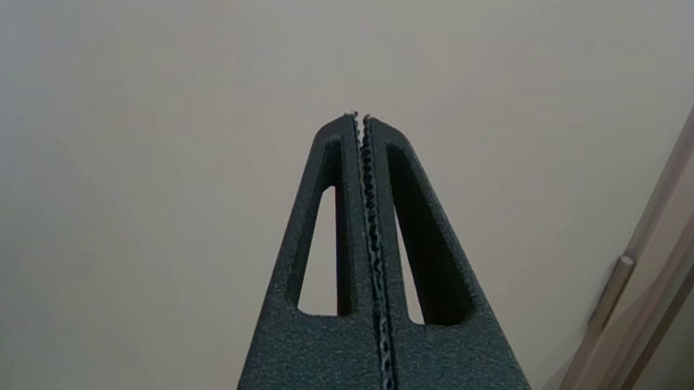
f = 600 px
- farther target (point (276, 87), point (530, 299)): point (530, 299)
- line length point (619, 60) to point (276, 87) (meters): 0.307
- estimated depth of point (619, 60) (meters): 0.546
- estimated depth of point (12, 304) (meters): 0.677
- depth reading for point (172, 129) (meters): 0.549
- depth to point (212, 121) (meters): 0.547
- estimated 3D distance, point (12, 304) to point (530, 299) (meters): 0.619
